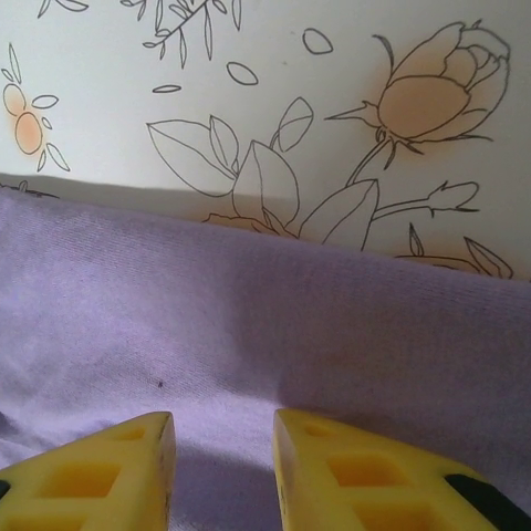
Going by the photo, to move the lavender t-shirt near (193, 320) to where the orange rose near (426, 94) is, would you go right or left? Right
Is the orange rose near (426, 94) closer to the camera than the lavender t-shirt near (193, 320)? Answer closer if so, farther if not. Closer
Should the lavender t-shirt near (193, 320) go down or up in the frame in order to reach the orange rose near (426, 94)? Up
